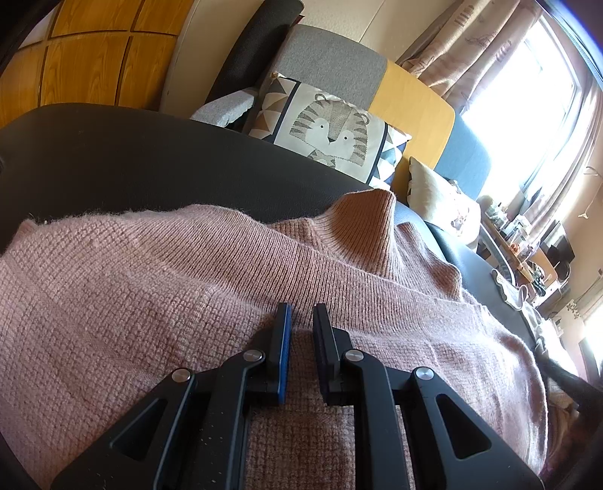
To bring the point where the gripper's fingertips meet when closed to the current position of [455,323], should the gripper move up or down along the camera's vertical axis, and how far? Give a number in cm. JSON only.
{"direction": "down", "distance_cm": 2.6}

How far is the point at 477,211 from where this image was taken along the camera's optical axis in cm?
81.1

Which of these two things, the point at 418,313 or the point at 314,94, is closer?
the point at 418,313

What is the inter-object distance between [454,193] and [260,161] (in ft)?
2.737

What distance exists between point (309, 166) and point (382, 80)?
0.652m

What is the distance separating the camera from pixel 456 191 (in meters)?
0.759

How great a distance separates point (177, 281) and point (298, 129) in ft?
2.024

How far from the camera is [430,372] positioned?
0.208 feet

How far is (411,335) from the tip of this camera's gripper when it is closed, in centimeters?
7.7

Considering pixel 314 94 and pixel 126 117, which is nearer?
pixel 126 117

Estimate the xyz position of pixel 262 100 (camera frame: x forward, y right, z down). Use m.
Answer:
(0.607, -0.106, -0.470)

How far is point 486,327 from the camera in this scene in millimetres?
174

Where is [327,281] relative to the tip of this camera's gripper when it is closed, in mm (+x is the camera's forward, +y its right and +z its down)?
(8, 19, -17)

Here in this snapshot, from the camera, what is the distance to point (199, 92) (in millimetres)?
808

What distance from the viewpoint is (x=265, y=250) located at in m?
0.134

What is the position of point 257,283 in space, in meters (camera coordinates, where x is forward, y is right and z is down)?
(0.120, -0.021, 0.016)

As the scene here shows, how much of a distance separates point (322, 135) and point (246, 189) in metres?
0.511

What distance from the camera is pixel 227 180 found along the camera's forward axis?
0.655ft

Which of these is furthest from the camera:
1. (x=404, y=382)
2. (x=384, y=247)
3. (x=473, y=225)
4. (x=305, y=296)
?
(x=473, y=225)

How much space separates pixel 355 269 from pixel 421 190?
0.737 m

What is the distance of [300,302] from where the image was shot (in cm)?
12.2

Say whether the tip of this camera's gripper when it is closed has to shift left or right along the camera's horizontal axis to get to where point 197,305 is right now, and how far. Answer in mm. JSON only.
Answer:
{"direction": "left", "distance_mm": 44}

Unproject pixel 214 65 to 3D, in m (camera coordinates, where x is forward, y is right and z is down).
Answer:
(0.726, -0.359, -0.813)

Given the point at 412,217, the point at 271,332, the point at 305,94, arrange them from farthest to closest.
1. the point at 305,94
2. the point at 412,217
3. the point at 271,332

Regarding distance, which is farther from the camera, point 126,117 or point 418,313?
point 126,117

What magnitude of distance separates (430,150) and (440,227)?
31.0 centimetres

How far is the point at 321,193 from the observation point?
0.255 m
